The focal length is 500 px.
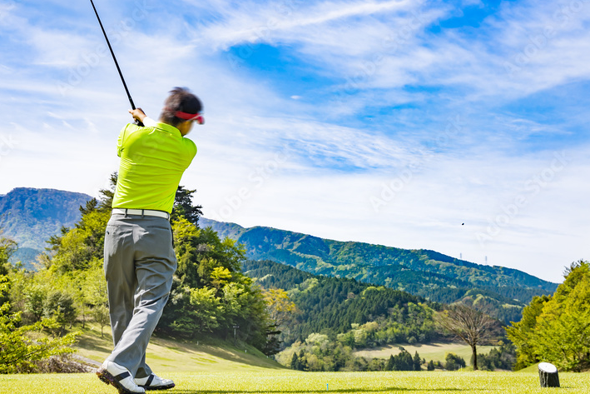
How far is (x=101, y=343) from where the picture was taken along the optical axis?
3826cm

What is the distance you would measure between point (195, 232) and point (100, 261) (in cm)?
1104

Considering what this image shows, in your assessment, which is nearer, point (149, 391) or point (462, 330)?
point (149, 391)

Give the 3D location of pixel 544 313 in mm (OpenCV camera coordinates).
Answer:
(29535, 13776, 57203)

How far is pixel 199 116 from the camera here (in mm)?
6165

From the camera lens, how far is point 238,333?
6190 cm

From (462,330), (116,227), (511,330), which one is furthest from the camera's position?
(511,330)

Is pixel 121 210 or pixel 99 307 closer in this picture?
pixel 121 210

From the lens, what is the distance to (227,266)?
62.1 metres

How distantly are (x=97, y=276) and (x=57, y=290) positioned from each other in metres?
6.10

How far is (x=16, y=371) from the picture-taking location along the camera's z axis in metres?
17.9

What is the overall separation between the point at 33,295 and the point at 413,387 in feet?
118

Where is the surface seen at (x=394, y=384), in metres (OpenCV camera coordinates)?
(1.58, 2.97, 7.83)

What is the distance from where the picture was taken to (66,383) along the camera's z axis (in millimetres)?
7280

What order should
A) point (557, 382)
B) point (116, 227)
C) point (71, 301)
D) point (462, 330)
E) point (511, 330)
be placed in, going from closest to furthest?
point (116, 227) → point (557, 382) → point (71, 301) → point (462, 330) → point (511, 330)

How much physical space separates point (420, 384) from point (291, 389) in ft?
8.50

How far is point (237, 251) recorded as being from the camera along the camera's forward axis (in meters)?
62.8

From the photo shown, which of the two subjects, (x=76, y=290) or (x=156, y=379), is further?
(x=76, y=290)

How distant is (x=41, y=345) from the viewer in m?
18.1

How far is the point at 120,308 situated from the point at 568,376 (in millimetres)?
10346

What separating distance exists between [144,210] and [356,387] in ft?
12.4

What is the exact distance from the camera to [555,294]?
60834mm

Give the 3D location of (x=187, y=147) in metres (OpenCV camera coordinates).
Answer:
(-1.28, -0.60, 6.02)
